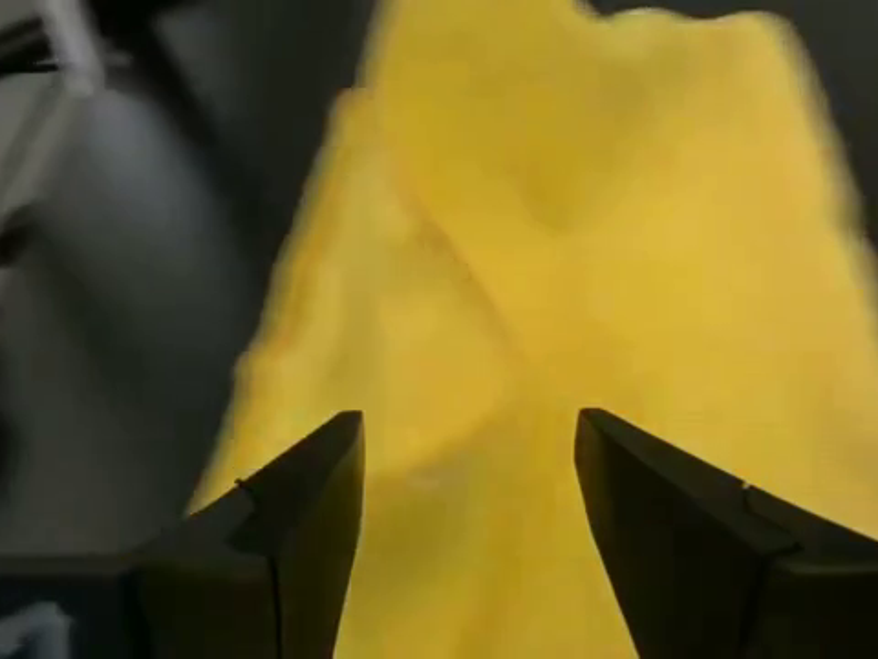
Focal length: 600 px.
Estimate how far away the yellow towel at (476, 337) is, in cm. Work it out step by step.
True size ≈ 22.0 cm
Opposite edges: (231, 410), (856, 225)
Size in pixels = sqrt((856 - 231)^2 + (410 - 225)^2) = 652 px
Distance = focal length * true size / size in pixels = 600 * 22.0 / 652 = 20.2 cm
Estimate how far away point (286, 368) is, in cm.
21.4
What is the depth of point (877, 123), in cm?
20.8
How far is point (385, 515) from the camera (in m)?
0.170
